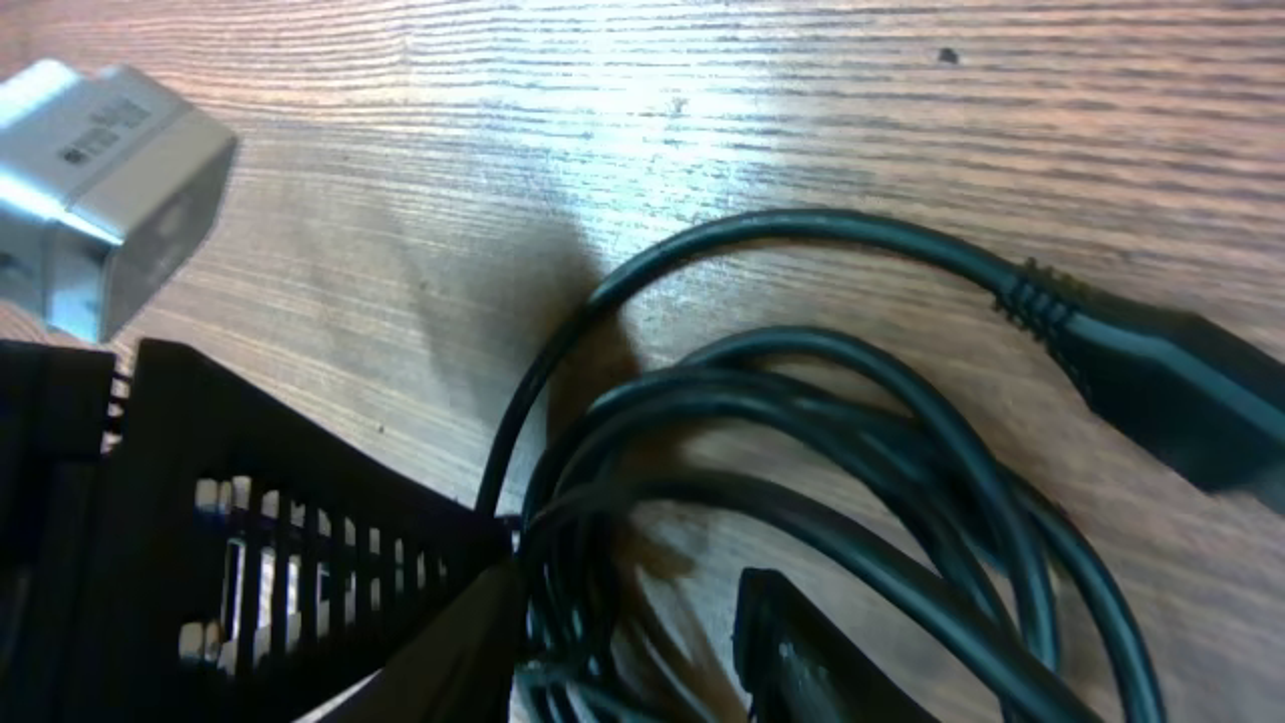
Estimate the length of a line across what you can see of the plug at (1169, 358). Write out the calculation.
Actual size ≈ 2.0 cm
Edge pixels: (1123, 433), (1196, 316)
Size in pixels = sqrt((1196 - 1123)^2 + (433 - 316)^2) = 138 px
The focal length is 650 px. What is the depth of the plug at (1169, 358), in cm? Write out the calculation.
Depth = focal length * actual size / size in pixels = 650 * 2.0 / 138 = 9.4 cm
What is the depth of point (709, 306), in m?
0.148
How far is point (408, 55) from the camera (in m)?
0.201
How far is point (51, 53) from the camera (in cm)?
36.7
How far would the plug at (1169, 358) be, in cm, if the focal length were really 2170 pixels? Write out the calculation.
Depth = focal length * actual size / size in pixels = 2170 * 2.0 / 138 = 31.4 cm
